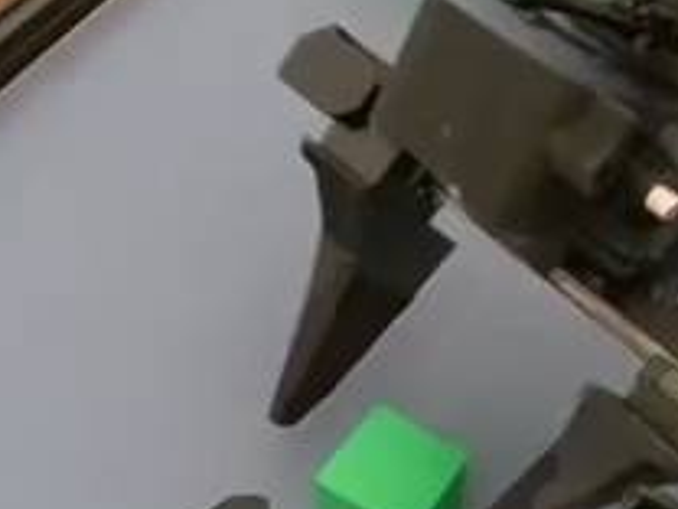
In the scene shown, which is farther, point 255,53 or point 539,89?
point 255,53

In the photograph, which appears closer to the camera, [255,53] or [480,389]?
[480,389]

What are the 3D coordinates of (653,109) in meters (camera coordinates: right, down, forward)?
(0.060, -0.027, 0.204)

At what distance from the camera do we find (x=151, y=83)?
1.447 feet

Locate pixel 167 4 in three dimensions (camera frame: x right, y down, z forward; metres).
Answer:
(-0.076, -0.109, 0.481)

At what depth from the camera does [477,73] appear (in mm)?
214

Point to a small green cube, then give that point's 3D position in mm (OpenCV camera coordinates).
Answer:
(392, 491), at (14, 61, 266)

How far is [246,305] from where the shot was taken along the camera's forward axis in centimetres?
35.4

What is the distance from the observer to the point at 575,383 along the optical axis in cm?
32.8

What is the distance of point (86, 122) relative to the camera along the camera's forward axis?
424 mm

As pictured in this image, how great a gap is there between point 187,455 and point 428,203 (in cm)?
10.3

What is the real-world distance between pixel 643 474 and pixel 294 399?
10.5cm

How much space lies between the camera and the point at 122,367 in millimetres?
335

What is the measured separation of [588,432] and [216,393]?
0.422ft

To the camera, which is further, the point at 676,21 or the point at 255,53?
the point at 255,53

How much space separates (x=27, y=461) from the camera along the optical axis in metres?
0.310

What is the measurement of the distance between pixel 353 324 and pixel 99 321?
98 mm

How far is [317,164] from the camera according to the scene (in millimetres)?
280
